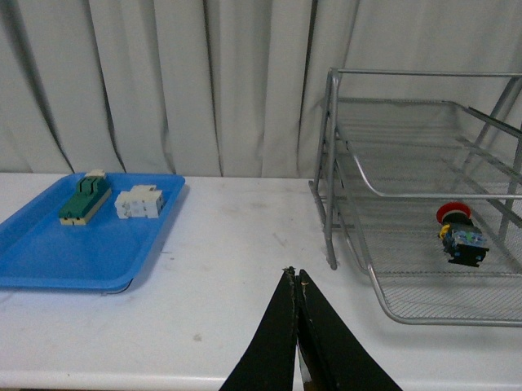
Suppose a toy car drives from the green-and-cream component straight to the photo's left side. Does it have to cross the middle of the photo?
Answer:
no
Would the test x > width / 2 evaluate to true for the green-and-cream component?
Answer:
no
